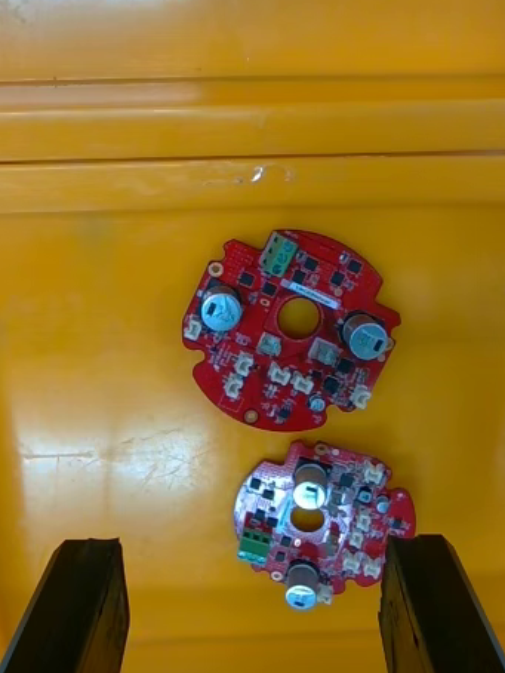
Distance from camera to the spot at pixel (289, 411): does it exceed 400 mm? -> No
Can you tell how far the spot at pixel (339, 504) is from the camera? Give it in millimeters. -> 295 mm
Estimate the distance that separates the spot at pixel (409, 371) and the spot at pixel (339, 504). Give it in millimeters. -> 75 mm
